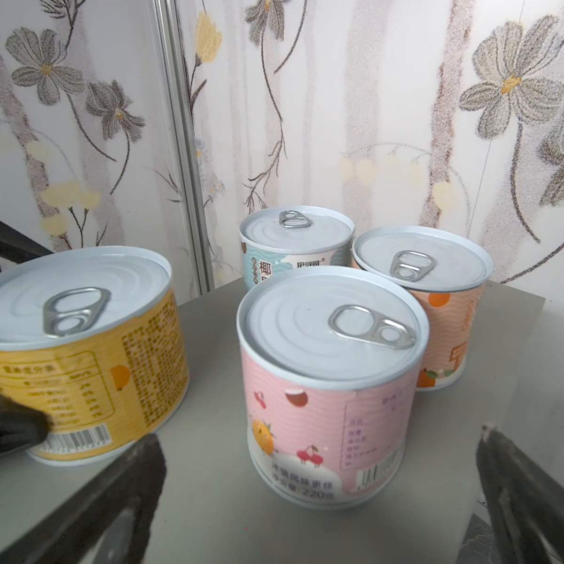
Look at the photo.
| end effector lateral offset to the yellow can near [77, 351] | 8.7cm left |
| jaw alignment to the pink can near [331, 386] | 0.4cm right, 1.5cm up |
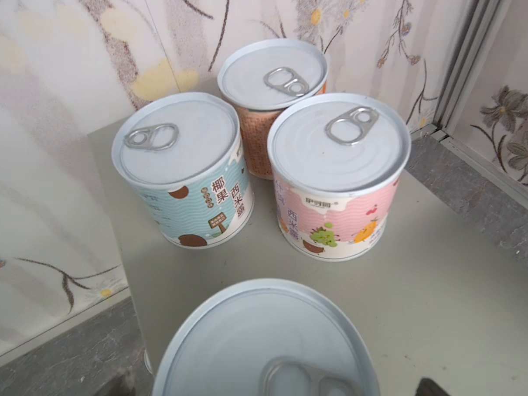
| end effector lateral offset to the pink tin near [338, 180] | 3.4cm right |
| jaw alignment to the orange tin near [265, 99] | 0.2cm left, 7.0cm up |
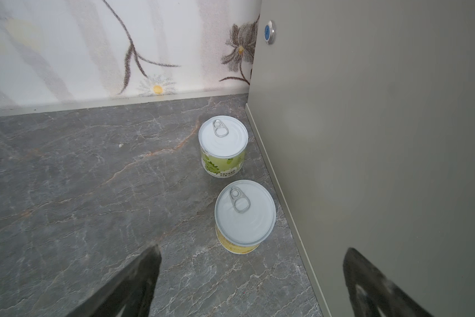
| end effector lateral offset to the yellow can near [245, 214] | 0.4cm left |
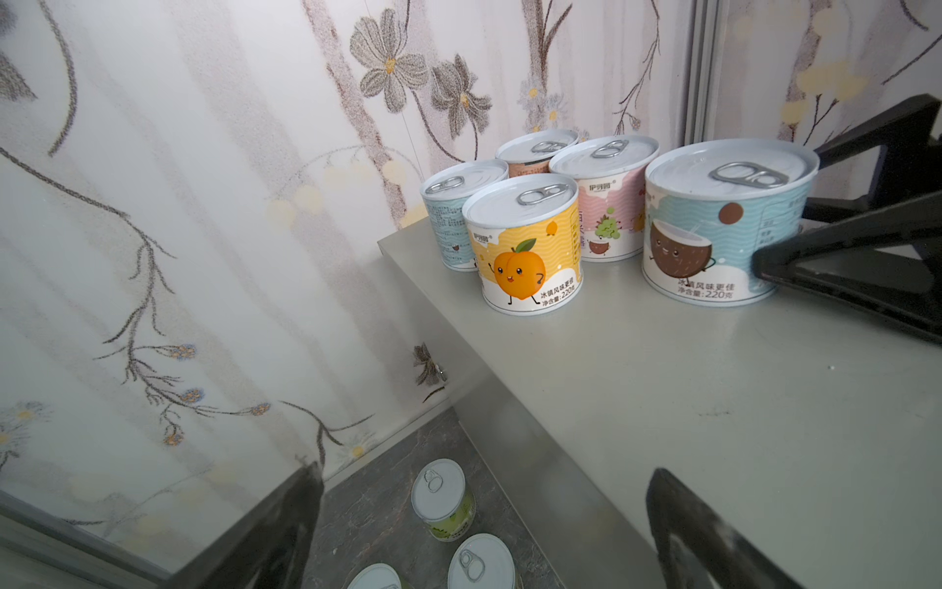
| end effector lateral offset to the yellow can near [528, 250] | 2.9cm right |
